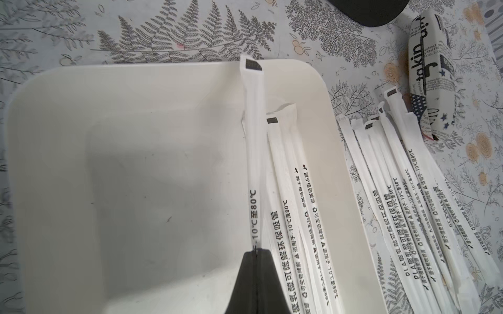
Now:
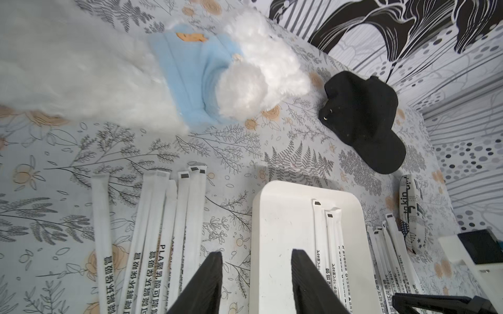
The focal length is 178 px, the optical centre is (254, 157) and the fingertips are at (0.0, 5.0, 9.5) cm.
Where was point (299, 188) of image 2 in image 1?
[170, 72]
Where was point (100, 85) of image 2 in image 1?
out of view
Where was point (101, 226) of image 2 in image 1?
out of view
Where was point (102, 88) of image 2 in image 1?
out of view
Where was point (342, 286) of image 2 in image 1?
[306, 229]
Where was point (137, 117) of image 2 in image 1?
out of view
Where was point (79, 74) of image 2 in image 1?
out of view
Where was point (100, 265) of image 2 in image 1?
out of view
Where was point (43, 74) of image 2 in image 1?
out of view
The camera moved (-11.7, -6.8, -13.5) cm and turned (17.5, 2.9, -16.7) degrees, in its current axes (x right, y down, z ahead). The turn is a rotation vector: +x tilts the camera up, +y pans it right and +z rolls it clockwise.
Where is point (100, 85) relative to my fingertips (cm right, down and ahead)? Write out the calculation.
Same point in image 1: out of view, so can't triangulate
Estimated depth ≈ 12.1 cm
Right of the camera ≈ -10.5 cm
Down from the camera ≈ -4.7 cm
From the fingertips = (right, down, depth) - fingertips = (-10.5, -4.7, 12.1) - (0.0, 5.0, 9.5) = (-10.5, -9.7, 2.6) cm
Would the fingertips close on that exact spot? no
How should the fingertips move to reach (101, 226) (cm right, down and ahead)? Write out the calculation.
Same point in image 1: out of view, so can't triangulate
Estimated depth ≈ 17.1 cm
Right of the camera ≈ -14.8 cm
Down from the camera ≈ 6.2 cm
From the fingertips = (right, down, depth) - fingertips = (-14.8, 6.2, 17.1) - (0.0, 5.0, 9.5) = (-14.8, 1.2, 7.6) cm
Would the fingertips close on that exact spot? no
